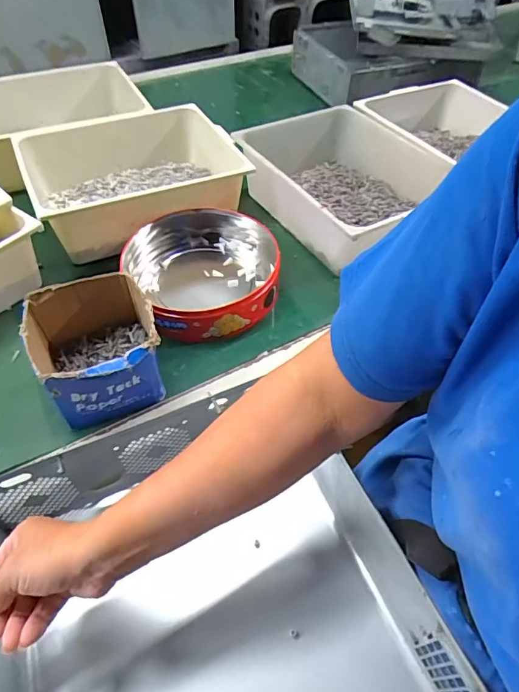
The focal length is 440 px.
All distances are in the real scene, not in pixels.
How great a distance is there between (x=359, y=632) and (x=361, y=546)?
2.86 inches

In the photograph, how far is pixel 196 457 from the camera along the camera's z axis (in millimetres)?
306

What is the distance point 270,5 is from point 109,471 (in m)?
1.569

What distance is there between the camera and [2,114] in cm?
103.6

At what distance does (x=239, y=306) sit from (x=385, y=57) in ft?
2.837

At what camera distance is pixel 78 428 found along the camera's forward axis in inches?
21.63

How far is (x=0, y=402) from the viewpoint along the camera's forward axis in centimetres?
57.2

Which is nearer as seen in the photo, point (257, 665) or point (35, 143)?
point (257, 665)

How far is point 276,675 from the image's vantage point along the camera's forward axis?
0.385 m

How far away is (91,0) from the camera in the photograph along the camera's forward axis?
3.740 feet

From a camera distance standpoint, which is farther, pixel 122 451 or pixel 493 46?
pixel 493 46

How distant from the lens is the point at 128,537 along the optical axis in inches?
11.92

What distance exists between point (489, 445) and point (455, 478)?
0.035 metres

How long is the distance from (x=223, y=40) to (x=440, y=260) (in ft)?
5.323

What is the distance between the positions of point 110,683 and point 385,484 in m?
0.295

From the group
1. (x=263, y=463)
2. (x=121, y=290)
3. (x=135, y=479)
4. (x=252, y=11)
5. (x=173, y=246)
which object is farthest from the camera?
(x=252, y=11)

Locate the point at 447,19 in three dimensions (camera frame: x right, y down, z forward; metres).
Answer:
(0.472, -0.818, 1.093)

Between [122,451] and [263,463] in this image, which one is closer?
[263,463]

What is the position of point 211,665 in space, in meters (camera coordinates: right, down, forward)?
(-0.043, 0.283, 0.387)

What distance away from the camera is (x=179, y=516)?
12.03 inches

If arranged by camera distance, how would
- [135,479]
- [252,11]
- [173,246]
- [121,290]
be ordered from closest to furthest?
[135,479]
[121,290]
[173,246]
[252,11]

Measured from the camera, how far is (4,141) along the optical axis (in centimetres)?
80.3

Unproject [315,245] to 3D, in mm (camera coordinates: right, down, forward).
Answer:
(96, -172, 746)
